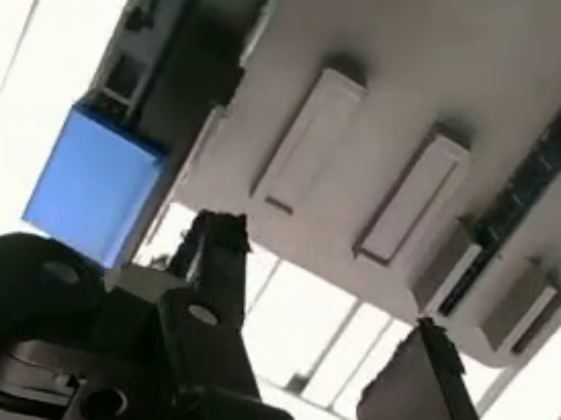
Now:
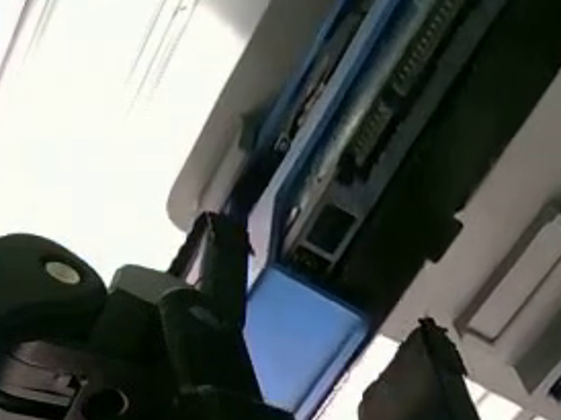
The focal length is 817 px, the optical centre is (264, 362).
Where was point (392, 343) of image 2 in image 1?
[295, 268]
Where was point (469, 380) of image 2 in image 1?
[373, 305]
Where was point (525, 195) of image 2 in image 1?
[410, 118]
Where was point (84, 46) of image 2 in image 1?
out of view
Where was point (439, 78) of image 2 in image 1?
out of view
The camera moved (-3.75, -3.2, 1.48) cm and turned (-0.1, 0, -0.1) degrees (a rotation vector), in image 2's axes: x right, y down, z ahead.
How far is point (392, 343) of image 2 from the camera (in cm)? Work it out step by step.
Match in image 1: (295, 268)
Lens distortion: small
With the camera's turn undone = (295, 268) rotated by (0.1, 0, 0.1) degrees = (295, 267)
Disparity in x = 295 - 392 = -97 px
Pixels from centre = 295 - 264 = 31 px
Depth = (focal length * move right - pixels from centre * move ahead) / disparity = (817 * (-3.75) - 31 * 1.48) / (-97) = (-3063.75 - 45.88) / (-97) = -3109.63 / (-97) = 32.1 cm
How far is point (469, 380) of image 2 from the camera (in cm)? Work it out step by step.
Match in image 1: (373, 305)
Lens distortion: small
With the camera's turn undone = (373, 305) rotated by (0.1, 0, 0.1) degrees = (373, 304)
Disparity in x = 373 - 469 = -96 px
Pixels from centre = 373 - 264 = 109 px
Depth = (focal length * move right - pixels from centre * move ahead) / disparity = (817 * (-3.75) - 109 * 1.48) / (-96) = (-3063.75 - 161.32) / (-96) = -3225.07 / (-96) = 33.6 cm
